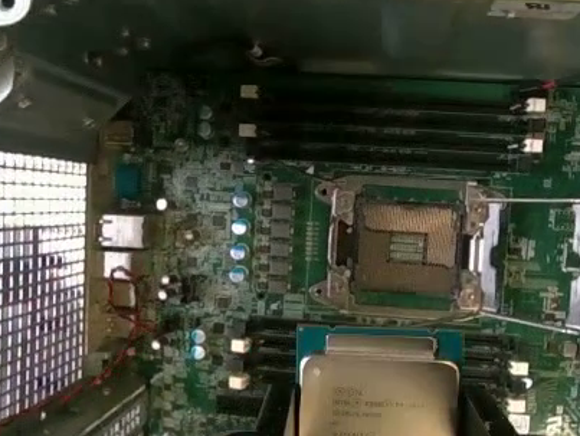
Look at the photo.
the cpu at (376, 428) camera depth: 5.3 in.
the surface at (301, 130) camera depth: 12.4 in.
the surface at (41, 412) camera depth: 10.3 in.
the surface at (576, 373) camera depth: 11.6 in.
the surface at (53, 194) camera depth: 10.6 in.
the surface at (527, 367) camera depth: 11.8 in.
